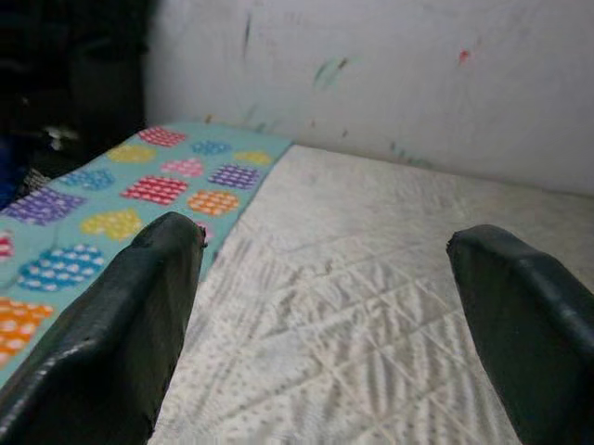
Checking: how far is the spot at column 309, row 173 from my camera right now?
116.0 centimetres
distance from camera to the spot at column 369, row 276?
74.3 centimetres
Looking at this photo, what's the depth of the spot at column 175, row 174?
101.4 centimetres
